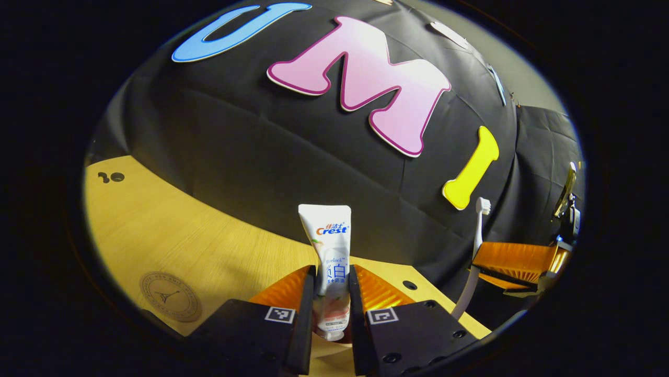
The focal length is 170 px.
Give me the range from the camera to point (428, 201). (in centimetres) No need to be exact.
40 centimetres

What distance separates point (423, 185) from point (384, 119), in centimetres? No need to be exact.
21 centimetres

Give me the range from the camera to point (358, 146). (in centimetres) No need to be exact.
30 centimetres

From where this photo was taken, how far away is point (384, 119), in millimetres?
285 millimetres

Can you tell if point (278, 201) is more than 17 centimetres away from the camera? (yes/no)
Yes

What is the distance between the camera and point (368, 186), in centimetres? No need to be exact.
35 centimetres

